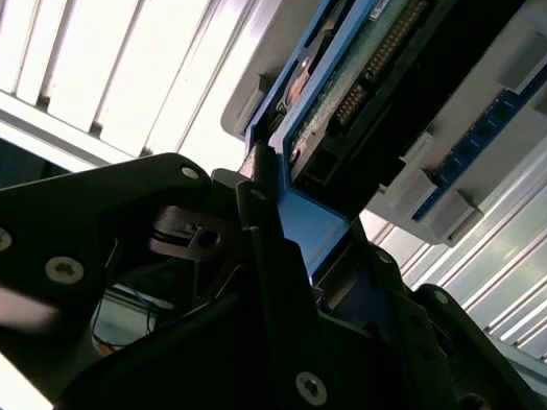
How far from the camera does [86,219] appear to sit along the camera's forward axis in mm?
82

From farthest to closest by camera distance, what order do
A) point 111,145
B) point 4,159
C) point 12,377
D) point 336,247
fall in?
point 4,159 → point 111,145 → point 336,247 → point 12,377

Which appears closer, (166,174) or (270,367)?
(270,367)

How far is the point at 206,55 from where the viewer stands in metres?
0.28

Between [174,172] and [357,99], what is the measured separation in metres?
0.05

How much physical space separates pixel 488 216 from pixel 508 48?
0.431 feet

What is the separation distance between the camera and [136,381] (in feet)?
0.20

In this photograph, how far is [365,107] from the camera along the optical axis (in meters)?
0.11

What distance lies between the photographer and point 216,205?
114 millimetres

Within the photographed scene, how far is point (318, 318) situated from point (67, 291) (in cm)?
4.6

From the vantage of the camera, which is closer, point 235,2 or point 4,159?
point 235,2

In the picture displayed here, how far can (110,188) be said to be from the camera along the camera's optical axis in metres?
0.09

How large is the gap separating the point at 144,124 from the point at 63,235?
9.58 inches

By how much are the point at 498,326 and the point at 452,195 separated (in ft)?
0.55

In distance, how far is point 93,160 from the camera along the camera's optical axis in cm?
31.9

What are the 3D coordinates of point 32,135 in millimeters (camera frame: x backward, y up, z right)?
(-306, 52, -180)

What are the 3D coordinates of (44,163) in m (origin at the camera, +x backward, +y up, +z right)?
(-1.196, 0.122, -0.672)

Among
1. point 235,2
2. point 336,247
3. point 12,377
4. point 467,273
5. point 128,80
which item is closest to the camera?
point 12,377

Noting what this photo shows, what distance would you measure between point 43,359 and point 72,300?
11 millimetres

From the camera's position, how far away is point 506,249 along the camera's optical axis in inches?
13.95

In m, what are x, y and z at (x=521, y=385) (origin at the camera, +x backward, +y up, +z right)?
(-0.098, -0.043, 0.060)

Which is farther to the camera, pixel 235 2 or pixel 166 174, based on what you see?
pixel 235 2

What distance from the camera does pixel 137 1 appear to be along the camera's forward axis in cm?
26.5
